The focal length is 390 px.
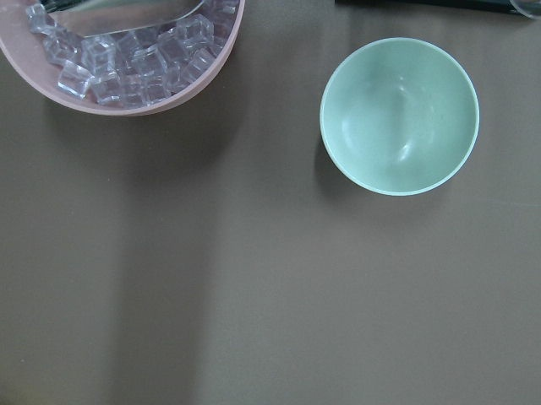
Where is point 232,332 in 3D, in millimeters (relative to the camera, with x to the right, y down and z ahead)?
(-40, 132, 392)

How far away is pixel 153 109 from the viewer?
11.95 inches

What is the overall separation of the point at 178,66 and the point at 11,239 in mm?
245

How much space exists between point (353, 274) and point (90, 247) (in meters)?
0.27

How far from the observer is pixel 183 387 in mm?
391

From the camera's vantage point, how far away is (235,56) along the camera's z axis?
0.39 metres

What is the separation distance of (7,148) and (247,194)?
0.807ft

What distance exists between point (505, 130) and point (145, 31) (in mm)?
354

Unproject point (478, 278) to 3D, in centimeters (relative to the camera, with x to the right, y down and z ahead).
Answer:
(20.7, 7.8, 39.2)

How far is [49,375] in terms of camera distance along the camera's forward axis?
1.282 feet

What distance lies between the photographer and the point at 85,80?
33.5cm

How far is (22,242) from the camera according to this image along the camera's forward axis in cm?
39.1

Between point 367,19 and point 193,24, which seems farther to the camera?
point 367,19

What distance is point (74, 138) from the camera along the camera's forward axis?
1.287 feet

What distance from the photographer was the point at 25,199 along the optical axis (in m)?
0.39

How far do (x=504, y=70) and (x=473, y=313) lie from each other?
0.25 m

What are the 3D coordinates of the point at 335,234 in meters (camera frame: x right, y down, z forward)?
(0.064, 0.034, 0.392)

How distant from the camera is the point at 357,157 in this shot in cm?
38.3

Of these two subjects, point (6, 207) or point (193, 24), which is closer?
point (193, 24)

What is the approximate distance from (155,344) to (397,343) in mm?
242

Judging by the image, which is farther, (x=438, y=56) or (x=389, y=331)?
(x=389, y=331)
